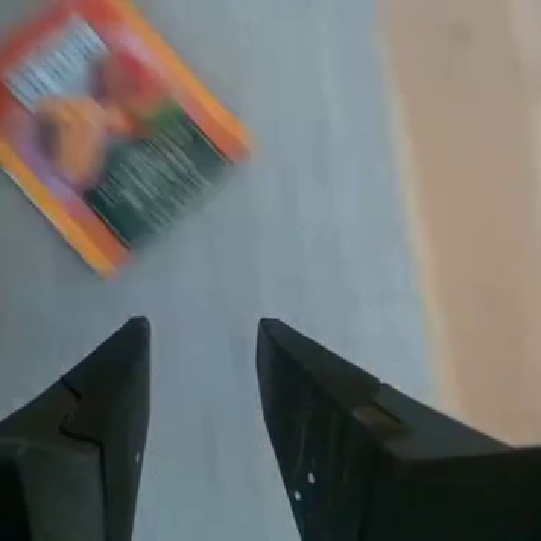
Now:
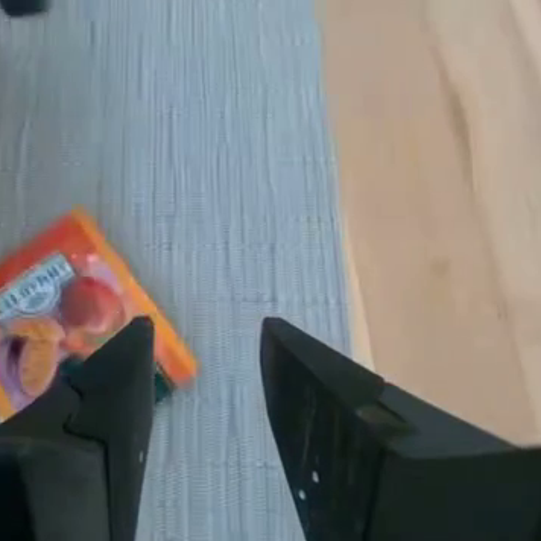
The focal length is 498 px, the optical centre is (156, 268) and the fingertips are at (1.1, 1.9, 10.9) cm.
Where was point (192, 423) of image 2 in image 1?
[245, 203]
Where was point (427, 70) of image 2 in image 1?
out of view
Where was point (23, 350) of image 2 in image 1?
[55, 133]
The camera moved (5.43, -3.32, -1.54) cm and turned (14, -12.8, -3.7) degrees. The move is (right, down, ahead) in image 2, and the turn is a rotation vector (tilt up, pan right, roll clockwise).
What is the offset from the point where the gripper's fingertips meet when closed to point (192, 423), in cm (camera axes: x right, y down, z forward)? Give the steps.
Match in image 1: (245, 203)
Lens distortion: small
With the camera's turn undone = (245, 203) rotated by (-14, 12.8, 3.7) degrees = (367, 336)
Disparity in x = 367 - 192 = 175 px
Pixels from centre = 367 - 156 = 211 px
Depth = (focal length * move right - pixels from centre * move ahead) / disparity = (498 * 5.43 - 211 * (-1.54)) / 175 = (2704.14 - (-324.94)) / 175 = 3029.08 / 175 = 17.3 cm
Right of the camera = (x - centre x) * depth / focal length = (192 - 156) * 17.3 / 498 = 1.3 cm
Down from the camera = (y - centre y) * depth / focal length = (423 - 268) * 17.3 / 498 = 5.4 cm
Offset = (right, down, depth) - fingertips = (1.3, 5.4, 17.3) - (1.1, 1.9, 10.9) = (0.2, 3.5, 6.4) cm
Between the fingers? no
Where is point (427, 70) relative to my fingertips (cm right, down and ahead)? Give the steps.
Match in image 1: out of view, so can't triangulate
Depth by eye ~ 20.5 cm
Right of the camera ~ 11.3 cm
Down from the camera ~ -8.2 cm
Offset = (right, down, depth) - fingertips = (11.3, -8.2, 20.5) - (1.1, 1.9, 10.9) = (10.2, -10.1, 9.6) cm
Between the fingers? no
